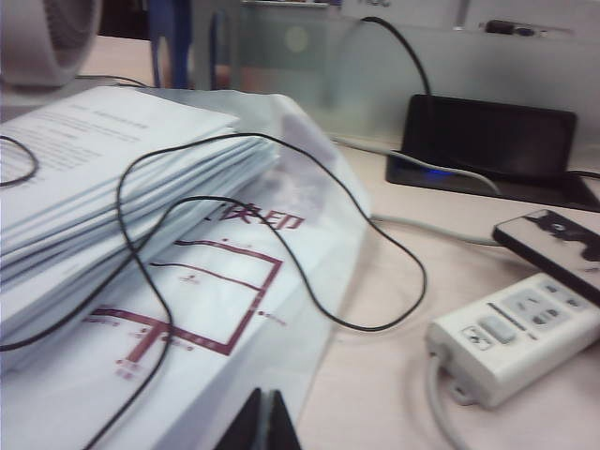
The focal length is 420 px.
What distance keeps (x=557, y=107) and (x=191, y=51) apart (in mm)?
499

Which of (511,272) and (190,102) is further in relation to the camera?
(190,102)

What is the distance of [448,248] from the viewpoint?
0.421 metres

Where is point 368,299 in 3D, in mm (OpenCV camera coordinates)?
(50, 60, 348)

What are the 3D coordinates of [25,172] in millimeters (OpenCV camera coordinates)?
(-214, -40, 324)

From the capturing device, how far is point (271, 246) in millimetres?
348

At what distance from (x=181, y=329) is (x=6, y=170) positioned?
19.4 cm

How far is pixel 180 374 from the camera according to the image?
0.245 m

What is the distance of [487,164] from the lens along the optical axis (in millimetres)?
599

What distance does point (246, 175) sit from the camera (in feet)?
1.315

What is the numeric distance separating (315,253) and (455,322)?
0.121 meters

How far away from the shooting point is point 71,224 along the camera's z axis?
27.5cm

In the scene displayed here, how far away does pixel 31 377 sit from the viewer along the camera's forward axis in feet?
0.768

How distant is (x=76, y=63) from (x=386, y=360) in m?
0.620

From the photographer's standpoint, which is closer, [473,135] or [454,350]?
[454,350]

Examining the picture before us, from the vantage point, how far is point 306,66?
2.092 feet

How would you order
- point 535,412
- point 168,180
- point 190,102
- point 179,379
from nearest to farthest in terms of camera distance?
1. point 179,379
2. point 535,412
3. point 168,180
4. point 190,102
